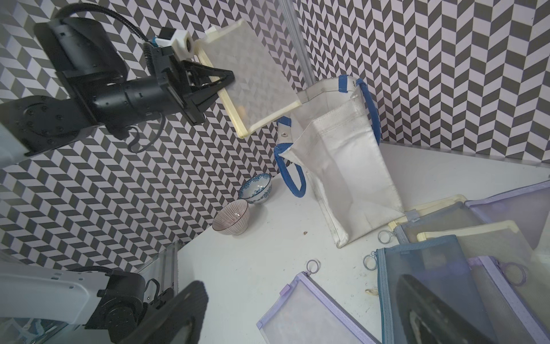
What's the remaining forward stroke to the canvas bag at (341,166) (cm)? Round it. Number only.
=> 24
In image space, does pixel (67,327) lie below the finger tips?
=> yes
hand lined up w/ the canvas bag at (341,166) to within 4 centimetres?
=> no
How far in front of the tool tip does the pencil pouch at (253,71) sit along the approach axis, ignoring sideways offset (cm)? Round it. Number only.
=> 30
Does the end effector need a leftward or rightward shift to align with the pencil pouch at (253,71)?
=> left
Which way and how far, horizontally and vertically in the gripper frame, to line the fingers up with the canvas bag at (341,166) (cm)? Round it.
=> right: 9, then down: 4
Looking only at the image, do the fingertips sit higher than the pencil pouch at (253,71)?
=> no
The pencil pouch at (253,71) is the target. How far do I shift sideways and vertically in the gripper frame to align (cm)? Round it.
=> left: 6, then up: 10
